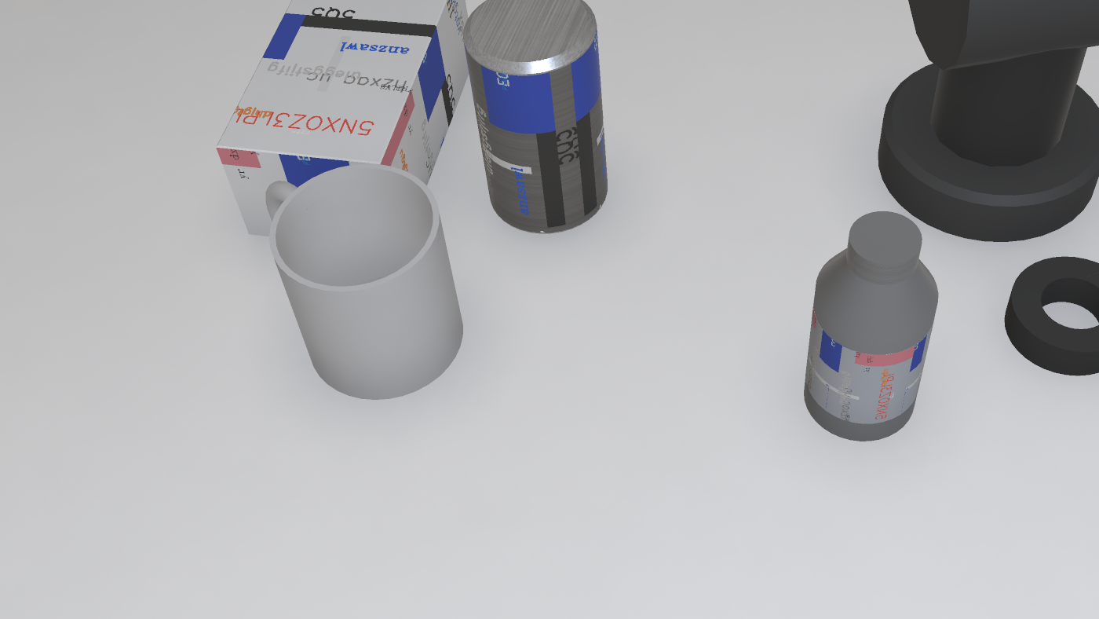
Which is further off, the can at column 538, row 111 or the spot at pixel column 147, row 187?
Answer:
the spot at pixel column 147, row 187
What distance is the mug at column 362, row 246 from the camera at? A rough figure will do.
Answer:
0.70 m
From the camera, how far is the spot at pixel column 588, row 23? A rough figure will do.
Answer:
0.66 m
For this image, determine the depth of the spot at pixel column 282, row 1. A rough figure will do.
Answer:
0.89 m
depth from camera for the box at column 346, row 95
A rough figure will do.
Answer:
0.72 m
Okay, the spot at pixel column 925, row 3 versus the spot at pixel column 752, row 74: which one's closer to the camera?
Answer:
the spot at pixel column 925, row 3
